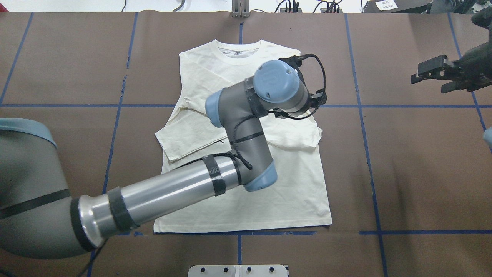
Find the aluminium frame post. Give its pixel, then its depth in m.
(240, 9), 0.991 m
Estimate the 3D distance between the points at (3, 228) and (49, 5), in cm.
119.8
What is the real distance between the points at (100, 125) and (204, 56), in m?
0.42
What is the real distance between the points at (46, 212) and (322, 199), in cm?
65.2
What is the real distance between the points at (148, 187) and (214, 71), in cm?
57.0
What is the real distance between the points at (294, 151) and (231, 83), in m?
0.32
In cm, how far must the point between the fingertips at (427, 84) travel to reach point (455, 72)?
9.4
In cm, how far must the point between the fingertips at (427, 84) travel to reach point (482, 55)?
15.8
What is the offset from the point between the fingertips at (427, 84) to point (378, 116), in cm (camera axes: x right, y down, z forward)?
-0.5, 5.9, 23.7
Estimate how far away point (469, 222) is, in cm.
77.4
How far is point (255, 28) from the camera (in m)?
1.02
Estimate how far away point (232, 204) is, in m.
0.78
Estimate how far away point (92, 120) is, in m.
0.87
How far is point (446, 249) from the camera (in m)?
0.75
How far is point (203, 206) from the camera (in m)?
0.78
